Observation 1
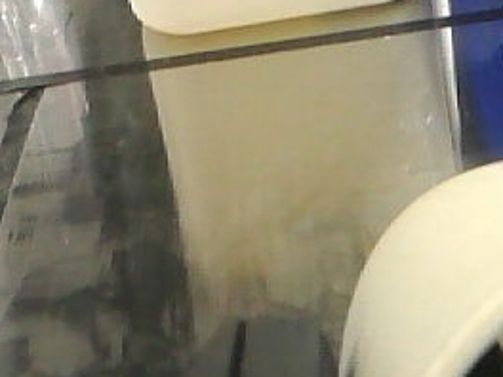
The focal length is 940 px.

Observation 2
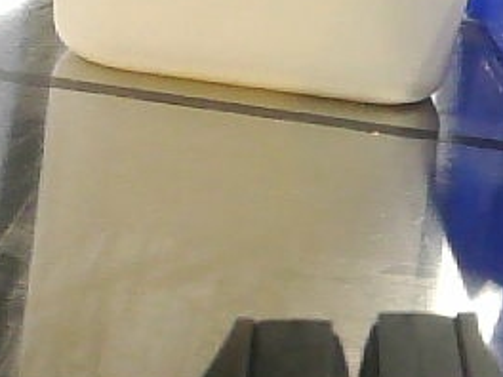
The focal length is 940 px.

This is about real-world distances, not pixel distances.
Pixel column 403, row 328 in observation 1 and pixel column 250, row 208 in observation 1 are 43.3 cm apart.
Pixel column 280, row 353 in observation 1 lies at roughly 10.6 cm from the camera.
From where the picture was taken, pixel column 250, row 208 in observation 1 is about 53.6 cm away.
